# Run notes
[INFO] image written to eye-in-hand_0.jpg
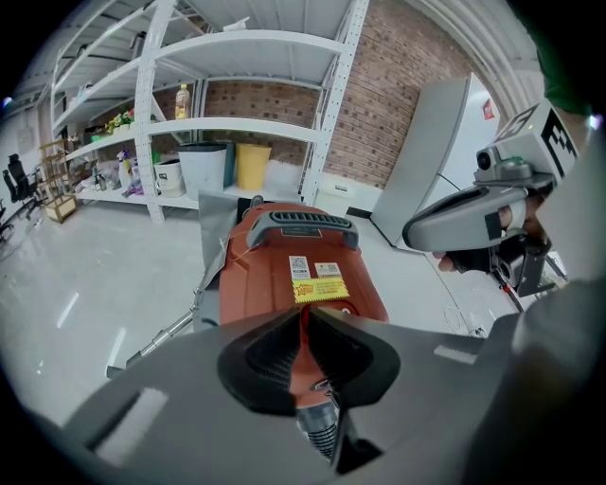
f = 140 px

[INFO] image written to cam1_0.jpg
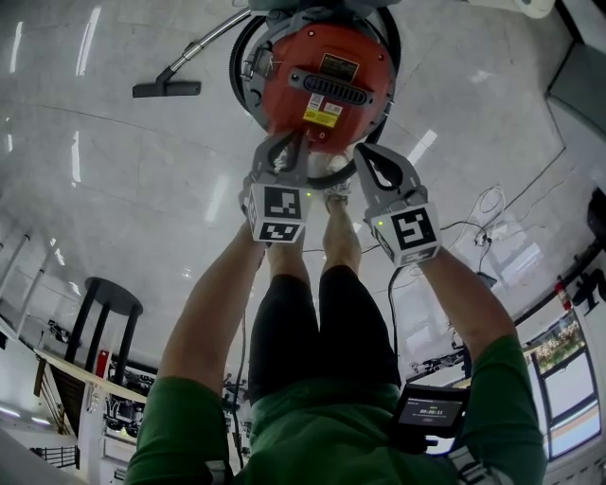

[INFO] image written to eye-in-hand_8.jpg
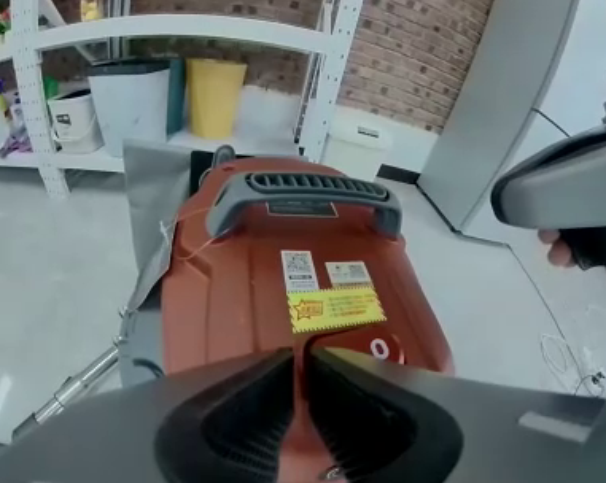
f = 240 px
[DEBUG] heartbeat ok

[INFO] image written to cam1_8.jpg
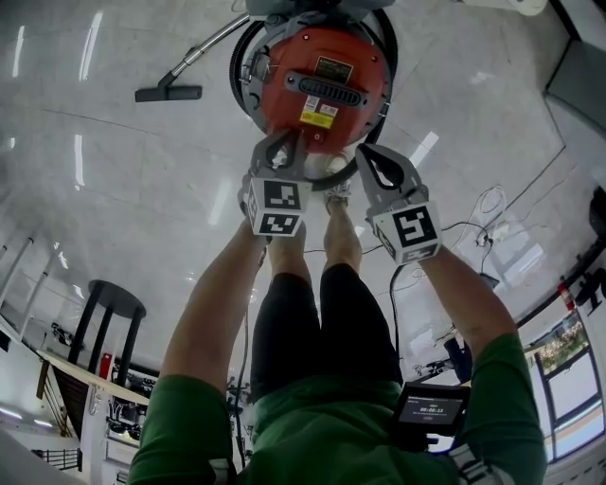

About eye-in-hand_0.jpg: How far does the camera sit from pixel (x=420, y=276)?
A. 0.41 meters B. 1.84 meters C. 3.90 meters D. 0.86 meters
D
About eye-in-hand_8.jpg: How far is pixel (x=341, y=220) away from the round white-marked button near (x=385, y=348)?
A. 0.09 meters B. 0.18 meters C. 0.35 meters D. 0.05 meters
A
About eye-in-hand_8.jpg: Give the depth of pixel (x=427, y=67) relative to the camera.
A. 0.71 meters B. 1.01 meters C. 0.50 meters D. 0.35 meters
B
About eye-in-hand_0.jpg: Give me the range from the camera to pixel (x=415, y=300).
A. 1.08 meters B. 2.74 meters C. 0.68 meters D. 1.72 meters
C
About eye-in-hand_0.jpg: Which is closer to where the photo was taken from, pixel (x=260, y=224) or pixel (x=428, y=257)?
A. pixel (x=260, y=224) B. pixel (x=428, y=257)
A
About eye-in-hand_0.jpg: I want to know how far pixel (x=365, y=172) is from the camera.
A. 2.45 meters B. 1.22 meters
B
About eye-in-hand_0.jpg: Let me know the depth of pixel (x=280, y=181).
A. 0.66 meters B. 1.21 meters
B
